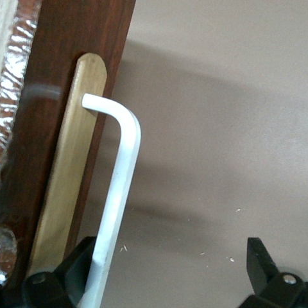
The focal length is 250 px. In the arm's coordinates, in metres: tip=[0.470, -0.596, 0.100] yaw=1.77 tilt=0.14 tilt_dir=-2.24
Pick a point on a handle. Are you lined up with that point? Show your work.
Handle: pixel (117, 192)
Going straight down, the gripper lands at: (189, 215)
Gap right in the picture ≈ -0.020 m
Gap up in the picture ≈ 0.045 m
Picture right, in the arm's axes = (cos(yaw), sin(yaw)) = (cos(1.77), sin(1.77)) = (-0.198, 0.980)
Picture up, in the arm's axes = (-sin(yaw), cos(yaw)) = (-0.980, -0.198)
Move = gap right * picture right + gap up * picture up = -0.020 * (-0.198, 0.980) + 0.045 * (-0.980, -0.198) = (-0.040, -0.029) m
New position = tip + move = (0.470, -0.596) + (-0.040, -0.029) = (0.430, -0.625) m
Length of the move = sqrt((-0.040)^2 + (-0.029)^2) = 0.049 m
Lined up (within 0.02 m)? 0.049 >= 0.02, so no
